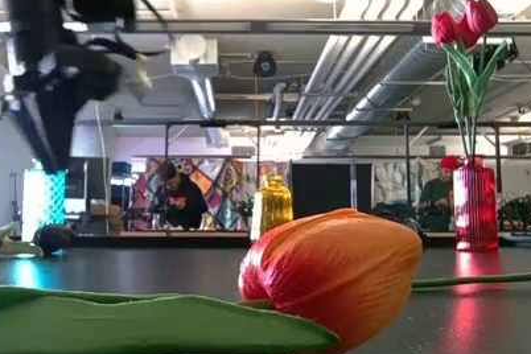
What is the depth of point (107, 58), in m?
0.40
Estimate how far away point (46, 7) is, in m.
0.43
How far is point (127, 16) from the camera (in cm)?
46.8
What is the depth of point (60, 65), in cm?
36.3
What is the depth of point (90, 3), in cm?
44.6
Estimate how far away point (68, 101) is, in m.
0.43
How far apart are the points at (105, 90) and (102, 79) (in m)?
0.08
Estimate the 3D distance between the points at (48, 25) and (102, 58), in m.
0.09
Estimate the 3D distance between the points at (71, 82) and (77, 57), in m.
0.05
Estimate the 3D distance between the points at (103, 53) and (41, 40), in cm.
8.0
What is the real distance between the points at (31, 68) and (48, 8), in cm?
6.6
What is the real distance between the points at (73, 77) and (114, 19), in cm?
10.1
